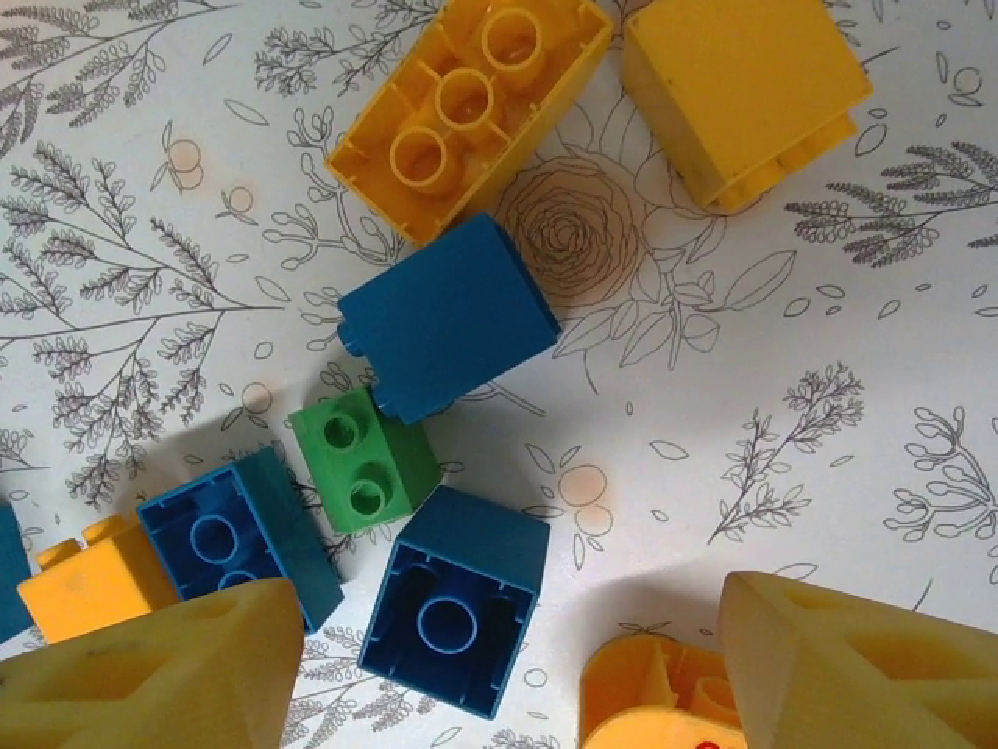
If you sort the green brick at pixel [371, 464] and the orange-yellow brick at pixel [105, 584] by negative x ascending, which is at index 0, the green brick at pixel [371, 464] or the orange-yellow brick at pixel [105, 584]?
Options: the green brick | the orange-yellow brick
the green brick

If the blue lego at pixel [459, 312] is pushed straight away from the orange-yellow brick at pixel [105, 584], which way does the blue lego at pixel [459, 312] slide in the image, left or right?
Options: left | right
right

